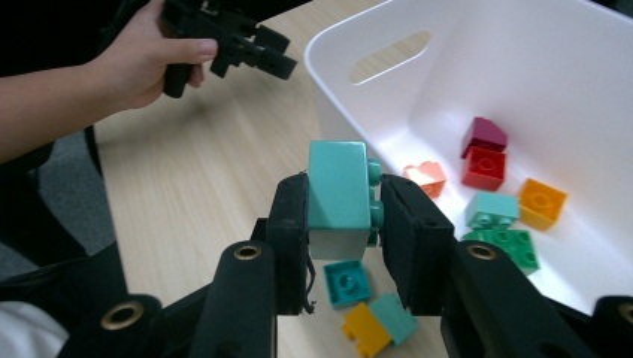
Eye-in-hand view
Comparing how far point x=369, y=267 and point x=150, y=191 are from the camera, the farther is point x=150, y=191.
Seen from the camera, of point x=376, y=94 and point x=242, y=173 the further one is point x=242, y=173.
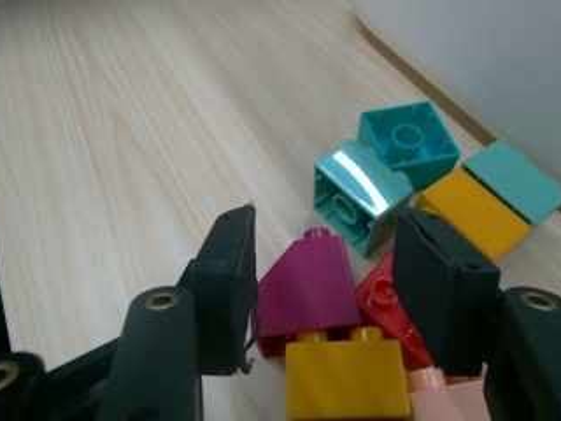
Comparing how far point x=397, y=300 and point x=11, y=97 are from the camera, the farther is point x=11, y=97.
Seen from the camera, of point x=467, y=292 and point x=419, y=179 the further one is point x=419, y=179.
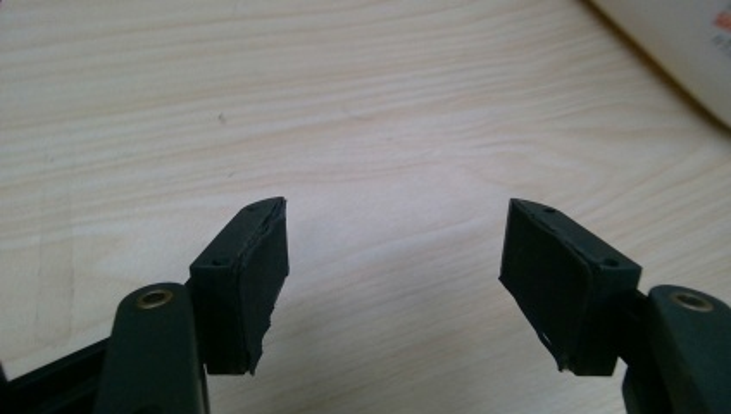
Comparing how far point x=657, y=85 and point x=100, y=81 are from the camera, the farther is point x=657, y=85.
Seen from the camera, of point x=600, y=164 and point x=211, y=264 the further one is point x=600, y=164.
